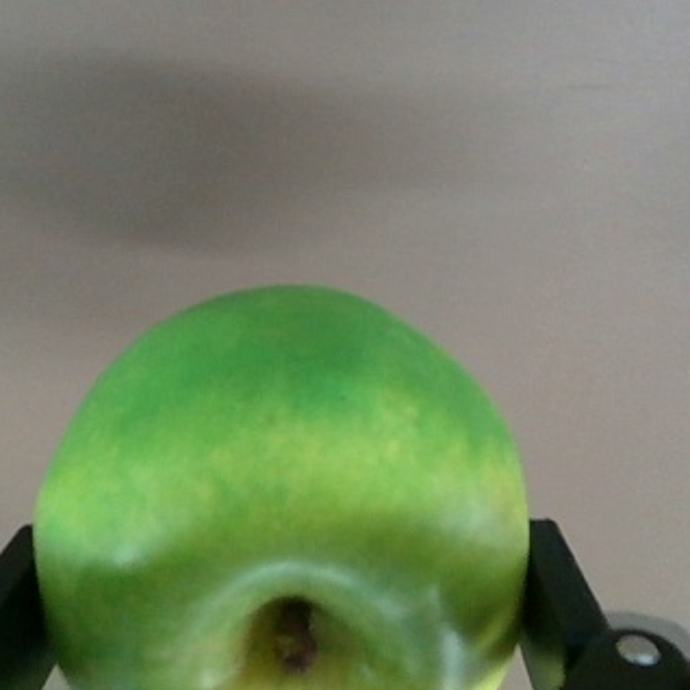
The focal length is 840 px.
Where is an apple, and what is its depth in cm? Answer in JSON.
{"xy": [280, 526], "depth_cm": 11.2}
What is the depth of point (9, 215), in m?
0.36
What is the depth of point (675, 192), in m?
0.33
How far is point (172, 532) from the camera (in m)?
0.11
